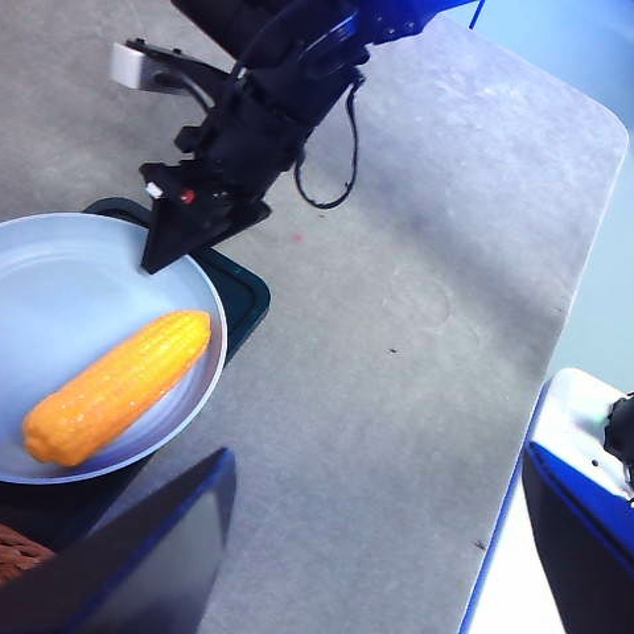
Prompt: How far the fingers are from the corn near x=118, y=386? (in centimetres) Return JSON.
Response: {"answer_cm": 30.2}

